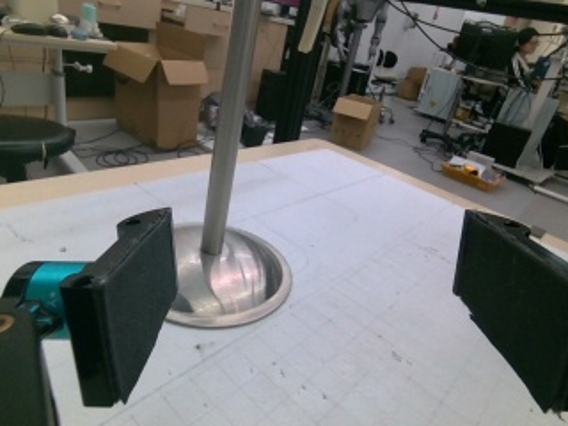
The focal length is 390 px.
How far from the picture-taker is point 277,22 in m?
3.240

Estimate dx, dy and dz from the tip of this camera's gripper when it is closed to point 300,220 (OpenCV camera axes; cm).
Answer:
(1.2, 0.2, 34.3)

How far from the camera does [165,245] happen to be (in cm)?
8.9

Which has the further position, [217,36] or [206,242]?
[217,36]

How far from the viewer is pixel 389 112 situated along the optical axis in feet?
14.952

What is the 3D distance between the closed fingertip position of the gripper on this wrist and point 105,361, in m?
0.065

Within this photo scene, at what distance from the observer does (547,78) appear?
326.5 centimetres

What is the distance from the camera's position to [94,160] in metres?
1.984

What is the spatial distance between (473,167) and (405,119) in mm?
1903

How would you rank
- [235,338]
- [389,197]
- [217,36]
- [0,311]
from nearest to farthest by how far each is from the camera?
1. [0,311]
2. [235,338]
3. [389,197]
4. [217,36]

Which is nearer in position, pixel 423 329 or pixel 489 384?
pixel 489 384

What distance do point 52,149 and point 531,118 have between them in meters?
3.662

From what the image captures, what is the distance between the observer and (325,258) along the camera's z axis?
394 millimetres

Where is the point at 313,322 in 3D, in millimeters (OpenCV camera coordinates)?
(23, 87, 307)

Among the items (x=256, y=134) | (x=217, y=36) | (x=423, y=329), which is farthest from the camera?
(x=217, y=36)

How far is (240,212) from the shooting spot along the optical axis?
446mm

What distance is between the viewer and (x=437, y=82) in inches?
154.92

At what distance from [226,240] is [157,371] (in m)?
0.153

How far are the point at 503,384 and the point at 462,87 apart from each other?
3860 mm

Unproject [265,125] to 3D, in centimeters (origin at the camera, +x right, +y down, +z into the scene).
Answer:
(-12.7, -59.4, 261.0)

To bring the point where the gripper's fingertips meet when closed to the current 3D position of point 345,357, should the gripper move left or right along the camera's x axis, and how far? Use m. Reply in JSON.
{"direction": "right", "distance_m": 0.036}

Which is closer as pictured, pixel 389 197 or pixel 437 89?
pixel 389 197

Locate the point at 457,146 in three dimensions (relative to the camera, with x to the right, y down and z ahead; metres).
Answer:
(1.573, -0.605, 3.515)

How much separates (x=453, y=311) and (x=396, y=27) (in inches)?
186.65

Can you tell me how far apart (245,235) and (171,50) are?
238.1 cm

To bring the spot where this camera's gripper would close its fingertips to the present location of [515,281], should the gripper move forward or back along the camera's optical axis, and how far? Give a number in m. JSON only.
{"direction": "back", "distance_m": 0.035}

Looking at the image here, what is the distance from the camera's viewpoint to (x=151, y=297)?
81 millimetres
